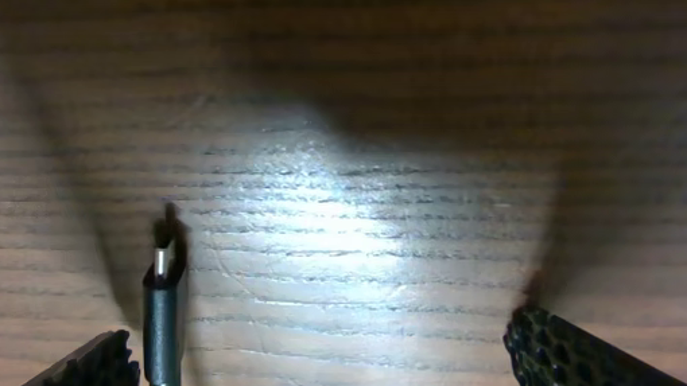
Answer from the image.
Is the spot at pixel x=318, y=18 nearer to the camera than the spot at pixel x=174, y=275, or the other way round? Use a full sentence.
For the spot at pixel x=174, y=275 versus the spot at pixel x=318, y=18, closer to the camera is the spot at pixel x=318, y=18.
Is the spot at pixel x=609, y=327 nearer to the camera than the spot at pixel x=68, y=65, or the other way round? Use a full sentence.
For the spot at pixel x=68, y=65 versus the spot at pixel x=609, y=327, closer to the camera is the spot at pixel x=68, y=65.
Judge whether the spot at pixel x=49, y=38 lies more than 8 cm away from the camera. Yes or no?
No.
